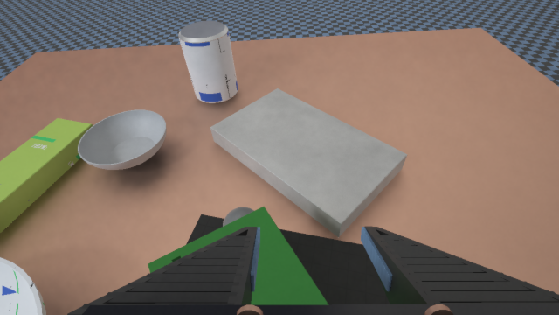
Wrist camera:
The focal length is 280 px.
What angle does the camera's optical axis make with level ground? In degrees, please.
45
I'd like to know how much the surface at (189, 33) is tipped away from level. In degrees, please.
2
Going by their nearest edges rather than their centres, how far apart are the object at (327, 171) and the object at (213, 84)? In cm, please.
6.4
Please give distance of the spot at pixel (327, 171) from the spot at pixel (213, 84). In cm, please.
24.1
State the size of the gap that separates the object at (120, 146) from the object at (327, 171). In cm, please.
5.8
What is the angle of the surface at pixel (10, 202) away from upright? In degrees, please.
0
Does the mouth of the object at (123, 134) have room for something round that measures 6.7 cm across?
Yep
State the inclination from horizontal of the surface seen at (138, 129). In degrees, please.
41
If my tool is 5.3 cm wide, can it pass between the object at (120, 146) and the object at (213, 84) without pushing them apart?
Yep
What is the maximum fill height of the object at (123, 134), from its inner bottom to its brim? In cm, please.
3.0
